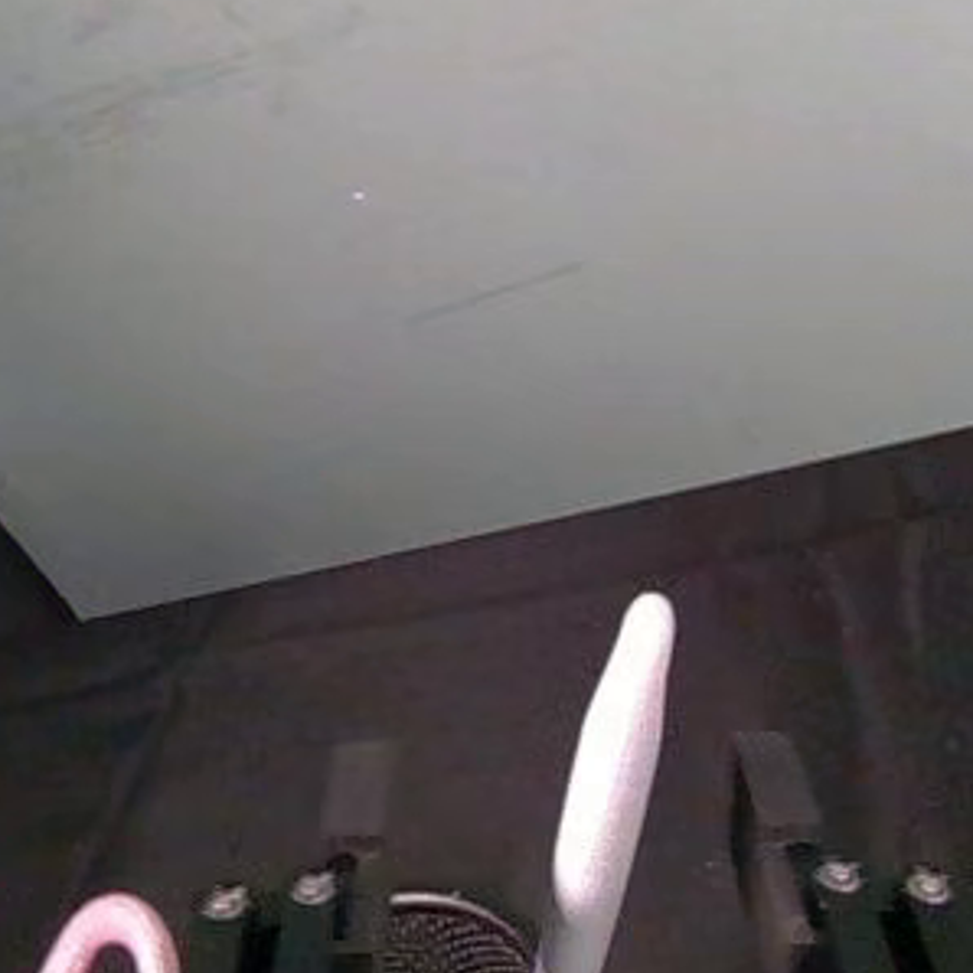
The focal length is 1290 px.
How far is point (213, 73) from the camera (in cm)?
75.1
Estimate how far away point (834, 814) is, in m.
0.337
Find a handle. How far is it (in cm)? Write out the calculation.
Location: (608, 785)
Edges: (559, 815), (642, 833)
Apparent span = √((642 − 559)² + (833 − 815)²) = 85 px
Physical span ≈ 1.1 cm
Distance = focal length × physical span ÷ apparent span = 1290 × 1.1 ÷ 85 = 16.7 cm
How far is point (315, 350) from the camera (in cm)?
84.8
